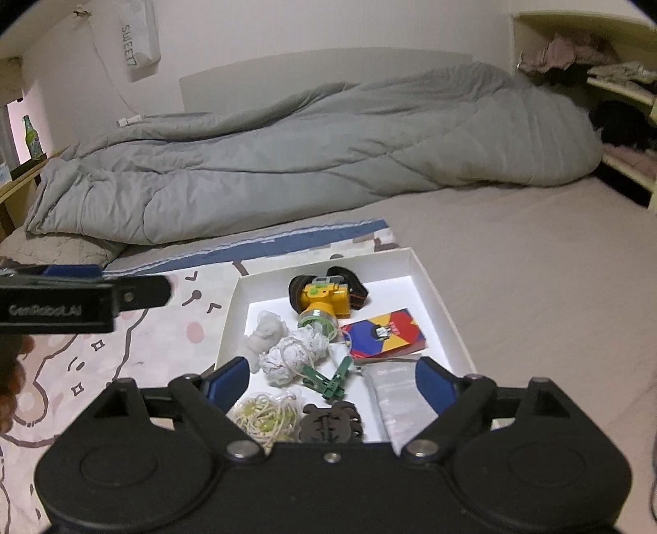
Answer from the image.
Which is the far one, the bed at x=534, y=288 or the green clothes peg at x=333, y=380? the bed
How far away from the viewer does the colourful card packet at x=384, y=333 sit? about 0.361 m
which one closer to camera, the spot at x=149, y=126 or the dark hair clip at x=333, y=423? the dark hair clip at x=333, y=423
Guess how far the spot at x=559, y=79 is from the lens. about 0.699 m
